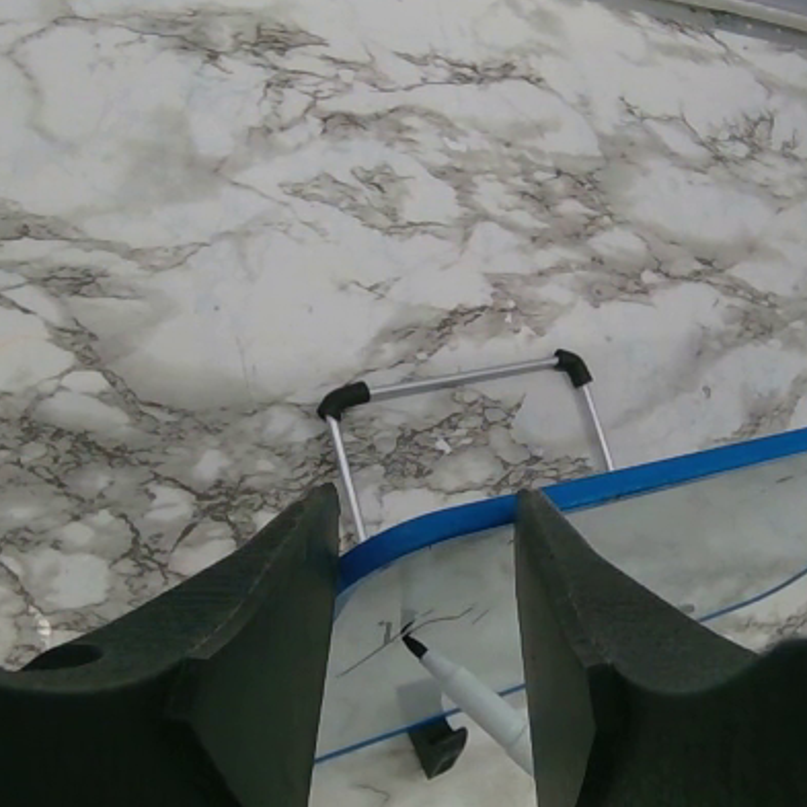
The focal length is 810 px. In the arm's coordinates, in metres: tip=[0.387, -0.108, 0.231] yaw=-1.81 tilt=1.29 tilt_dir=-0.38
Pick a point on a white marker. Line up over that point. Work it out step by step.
White marker: at (477, 699)
Going straight down, the gripper lands at: (426, 508)
Gap right in the image ≈ 0.037 m
Gap up in the image ≈ -0.031 m
Image right, in the arm's axes = (cos(yaw), sin(yaw)) = (cos(-1.81), sin(-1.81)) = (-0.237, -0.972)
Image up, in the arm's axes = (-sin(yaw), cos(yaw)) = (0.972, -0.237)
Move = gap right × image right + gap up × image up = 0.037 × (-0.237, -0.972) + (-0.031) × (0.972, -0.237) = (-0.039, -0.029) m
New position = tip + move = (0.387, -0.108) + (-0.039, -0.029) = (0.348, -0.137) m
Length of the move = √((-0.039)² + (-0.029)²) = 0.049 m
Lined up before the move (within 0.02 m)? 0.049 ≥ 0.02, so no
